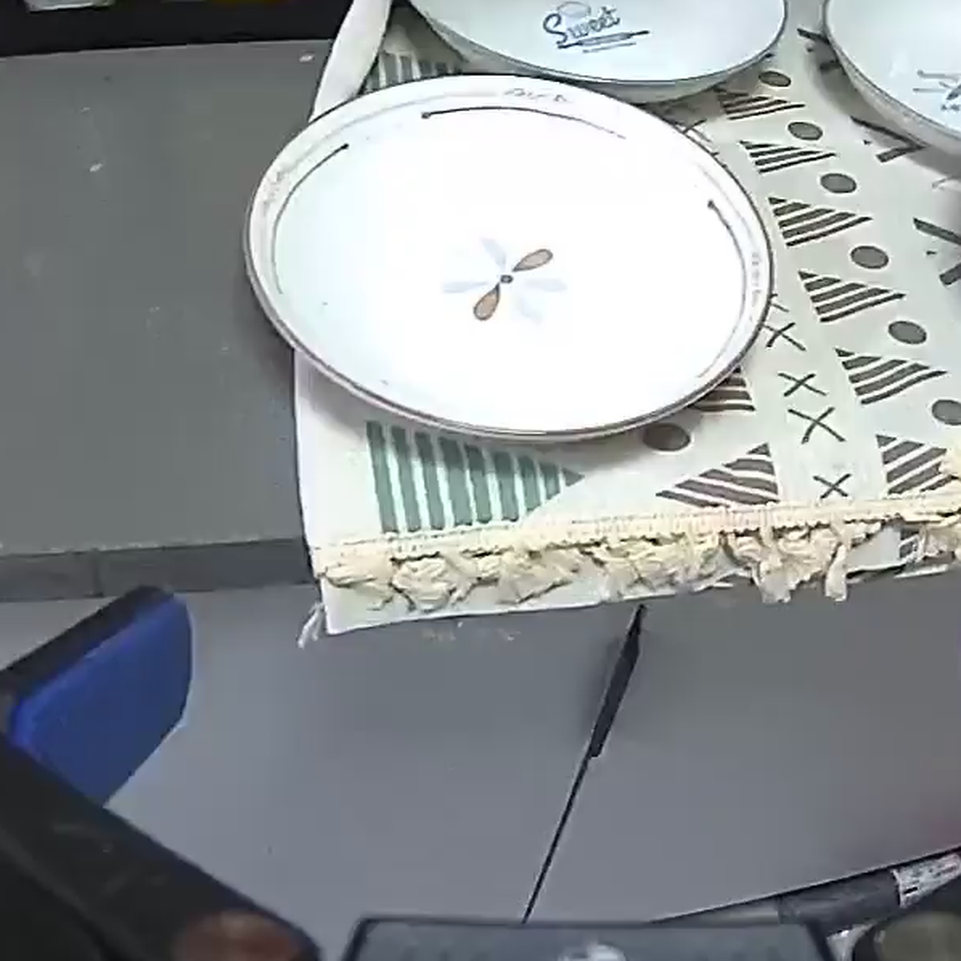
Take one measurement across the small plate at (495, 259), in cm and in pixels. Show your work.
Real size ≈ 19.4 cm
Opposite edges: (251, 209), (765, 307)
Apparent size = sqrt((765 - 251)^2 + (307 - 209)^2) = 523 px
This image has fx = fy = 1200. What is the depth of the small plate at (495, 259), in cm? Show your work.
Depth = focal length * real size / apparent size = 1200 * 19.4 / 523 = 44.5 cm
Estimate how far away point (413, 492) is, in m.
0.39
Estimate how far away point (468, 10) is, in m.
0.58
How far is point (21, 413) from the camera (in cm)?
39.1
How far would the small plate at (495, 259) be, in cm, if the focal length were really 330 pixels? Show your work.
Depth = focal length * real size / apparent size = 330 * 19.4 / 523 = 12.2 cm
